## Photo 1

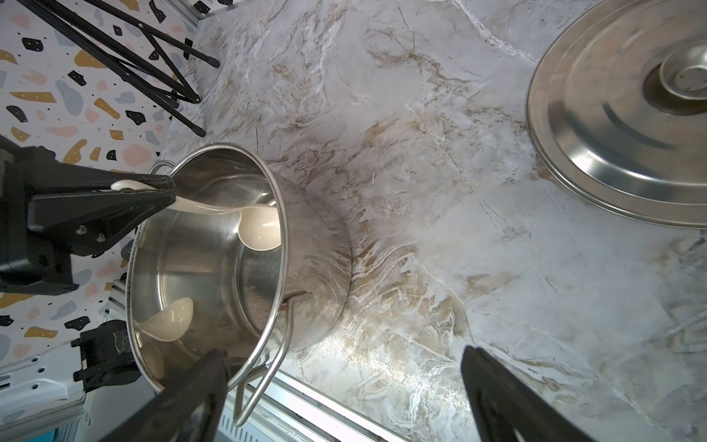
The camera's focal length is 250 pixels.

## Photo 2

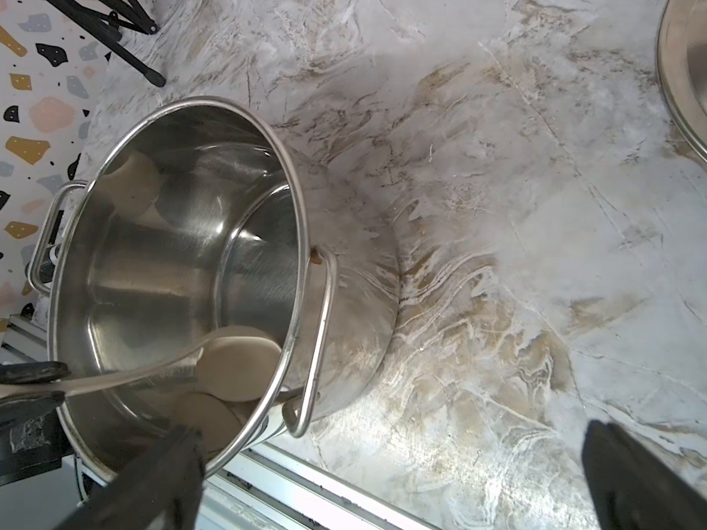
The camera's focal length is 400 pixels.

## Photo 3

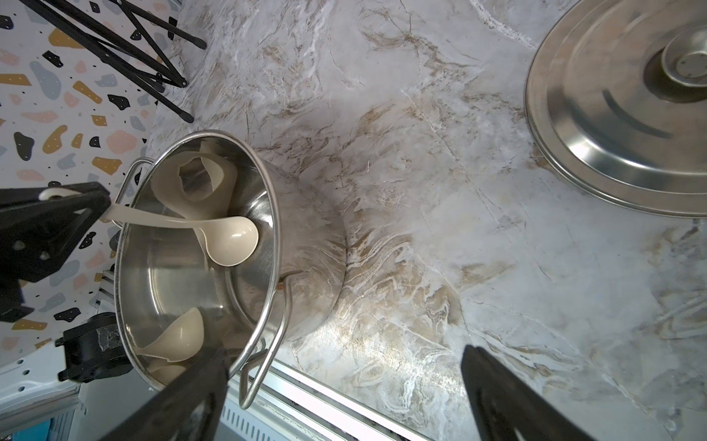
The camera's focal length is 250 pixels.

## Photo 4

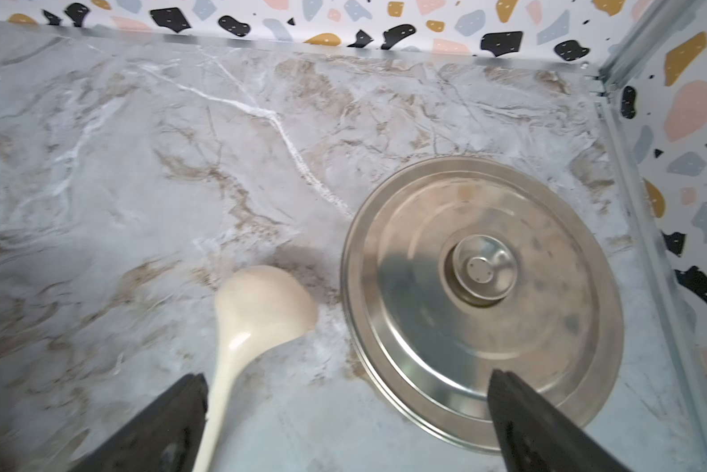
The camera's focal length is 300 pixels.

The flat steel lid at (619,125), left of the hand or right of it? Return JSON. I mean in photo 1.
{"answer": "right"}

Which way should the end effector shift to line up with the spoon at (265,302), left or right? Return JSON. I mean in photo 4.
{"answer": "left"}

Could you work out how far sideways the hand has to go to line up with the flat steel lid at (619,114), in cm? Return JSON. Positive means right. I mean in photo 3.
{"right_cm": 27.8}

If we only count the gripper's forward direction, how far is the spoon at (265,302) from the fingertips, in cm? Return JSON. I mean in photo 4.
{"answer_cm": 10.5}

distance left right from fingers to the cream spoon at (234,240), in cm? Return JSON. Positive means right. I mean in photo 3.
{"right_cm": -20.3}

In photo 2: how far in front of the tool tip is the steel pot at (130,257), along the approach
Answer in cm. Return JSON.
{"answer_cm": 28.3}

